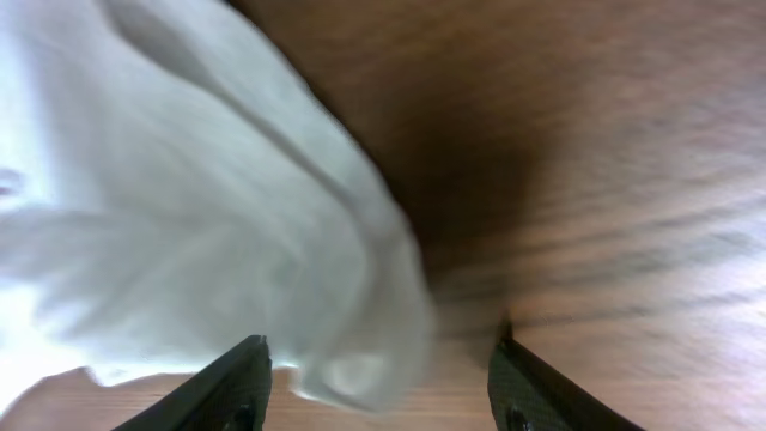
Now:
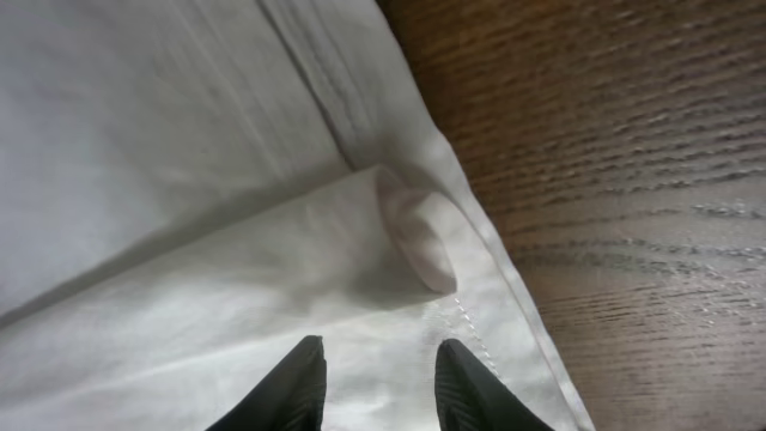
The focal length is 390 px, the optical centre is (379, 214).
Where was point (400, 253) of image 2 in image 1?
moved
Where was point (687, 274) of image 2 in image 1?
out of view
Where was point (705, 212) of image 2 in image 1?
out of view
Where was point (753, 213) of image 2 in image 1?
out of view
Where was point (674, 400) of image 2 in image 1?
out of view
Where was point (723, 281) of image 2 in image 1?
out of view
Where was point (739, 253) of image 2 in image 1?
out of view
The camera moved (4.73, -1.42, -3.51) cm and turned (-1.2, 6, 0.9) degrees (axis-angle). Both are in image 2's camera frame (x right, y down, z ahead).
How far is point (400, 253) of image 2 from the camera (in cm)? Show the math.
Match in image 1: it moved, so can't triangulate
Depth by eye ≈ 9.8 cm
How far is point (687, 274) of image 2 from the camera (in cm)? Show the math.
Match in image 1: out of view, so can't triangulate
Depth by eye ≈ 9.3 cm
